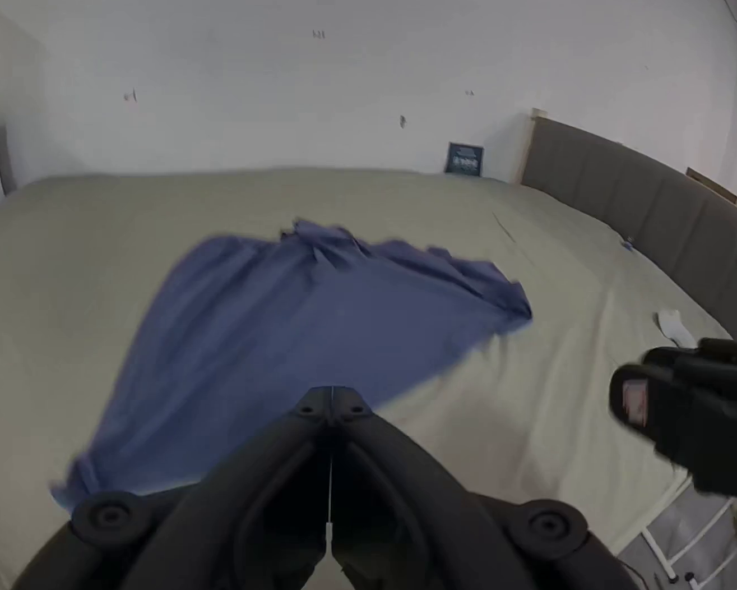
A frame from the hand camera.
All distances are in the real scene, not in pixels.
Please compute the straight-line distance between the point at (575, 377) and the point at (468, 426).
Roughly 19.6 cm

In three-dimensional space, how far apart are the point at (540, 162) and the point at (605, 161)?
Roughly 31.8 cm

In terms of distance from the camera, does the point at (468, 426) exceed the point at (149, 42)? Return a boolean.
False

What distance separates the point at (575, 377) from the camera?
Roughly 38.2 cm

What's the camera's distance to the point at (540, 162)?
Roughly 110.5 cm

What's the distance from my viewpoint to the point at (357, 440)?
Roughly 8.4 cm

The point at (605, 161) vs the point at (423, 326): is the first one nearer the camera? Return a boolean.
False

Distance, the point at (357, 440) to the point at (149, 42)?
Roughly 120.2 cm

